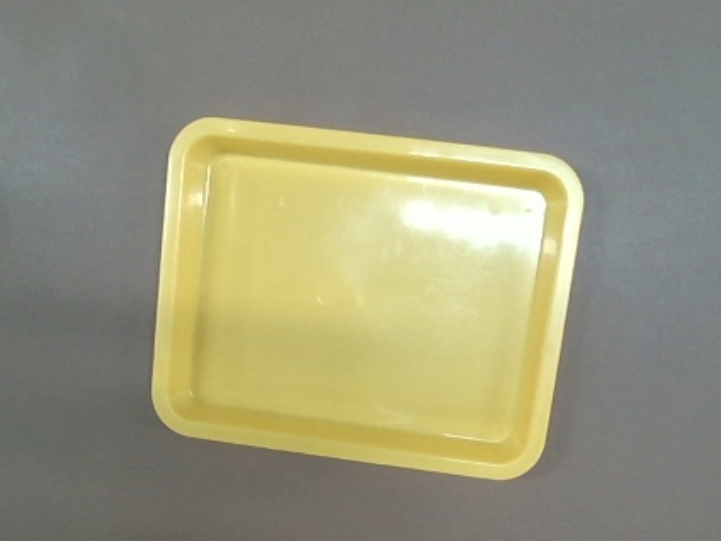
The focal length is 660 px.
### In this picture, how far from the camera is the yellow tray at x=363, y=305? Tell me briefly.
Along the camera's viewing axis, the yellow tray at x=363, y=305 is 56 cm out.

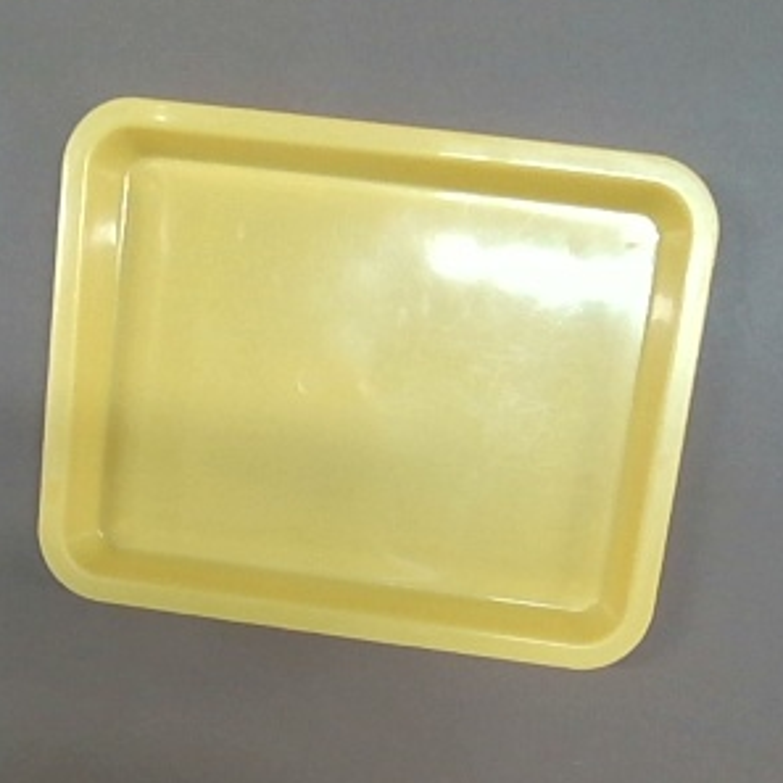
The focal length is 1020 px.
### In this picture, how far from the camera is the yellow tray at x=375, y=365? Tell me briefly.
Along the camera's viewing axis, the yellow tray at x=375, y=365 is 55 cm out.

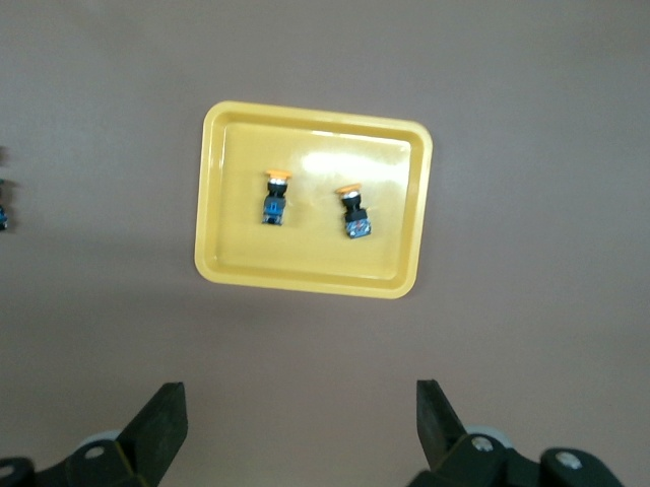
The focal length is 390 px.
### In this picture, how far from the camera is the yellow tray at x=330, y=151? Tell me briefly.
Along the camera's viewing axis, the yellow tray at x=330, y=151 is 59 cm out.

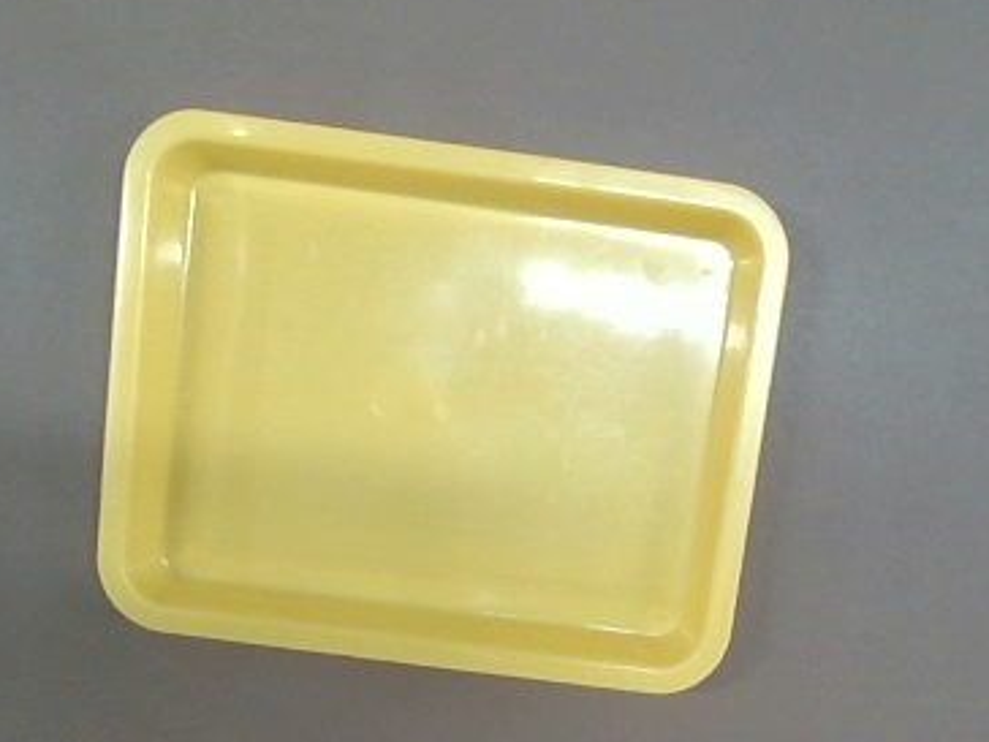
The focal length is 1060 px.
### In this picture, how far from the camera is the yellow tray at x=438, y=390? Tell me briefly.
Along the camera's viewing axis, the yellow tray at x=438, y=390 is 56 cm out.

